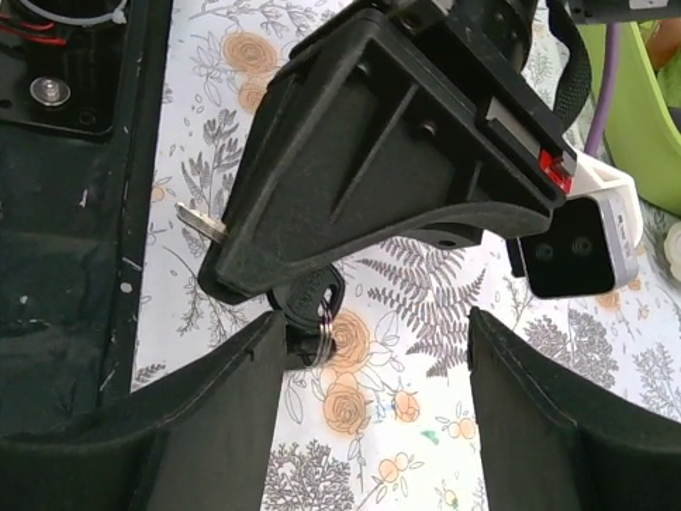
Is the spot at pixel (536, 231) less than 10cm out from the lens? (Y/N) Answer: N
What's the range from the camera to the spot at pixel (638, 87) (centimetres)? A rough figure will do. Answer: It's roughly 46cm from the lens.
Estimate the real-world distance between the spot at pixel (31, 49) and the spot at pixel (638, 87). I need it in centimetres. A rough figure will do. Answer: approx 46cm
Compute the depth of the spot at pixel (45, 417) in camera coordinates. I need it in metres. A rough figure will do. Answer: Roughly 0.27m from the viewpoint.
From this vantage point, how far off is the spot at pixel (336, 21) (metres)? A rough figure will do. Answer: Its depth is about 0.17m.
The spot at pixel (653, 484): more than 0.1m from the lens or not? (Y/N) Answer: N
